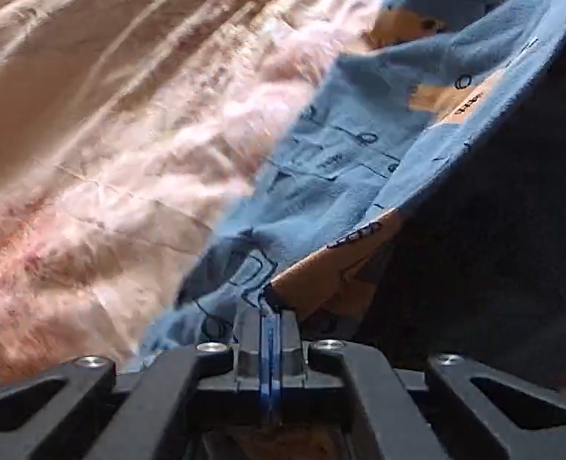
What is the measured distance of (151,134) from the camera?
1.303 ft

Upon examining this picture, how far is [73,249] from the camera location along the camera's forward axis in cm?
33.1

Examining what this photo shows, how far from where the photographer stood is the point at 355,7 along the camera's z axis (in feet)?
1.262

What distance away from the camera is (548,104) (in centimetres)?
25.7

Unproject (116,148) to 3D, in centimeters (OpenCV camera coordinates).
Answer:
(-12.9, -6.2, 41.0)

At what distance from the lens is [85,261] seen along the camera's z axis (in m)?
0.323

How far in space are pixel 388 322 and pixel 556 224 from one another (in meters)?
0.085

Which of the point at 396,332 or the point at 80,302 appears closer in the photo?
the point at 396,332

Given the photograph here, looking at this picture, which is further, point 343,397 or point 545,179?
point 545,179

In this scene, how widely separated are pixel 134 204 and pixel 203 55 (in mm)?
164

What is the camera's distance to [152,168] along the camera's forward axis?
35.7cm

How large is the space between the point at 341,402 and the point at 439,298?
13.6 centimetres

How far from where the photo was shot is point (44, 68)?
1.542ft

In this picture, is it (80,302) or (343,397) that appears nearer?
(343,397)

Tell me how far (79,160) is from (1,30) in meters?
0.202

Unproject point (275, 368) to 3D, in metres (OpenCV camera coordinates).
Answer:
(-0.001, 0.029, 0.113)

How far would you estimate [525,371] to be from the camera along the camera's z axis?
0.622 feet

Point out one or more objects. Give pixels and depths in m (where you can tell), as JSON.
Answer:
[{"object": "pants", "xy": [521, 117]}, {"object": "cream bedspread", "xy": [38, 134], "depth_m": 0.462}]
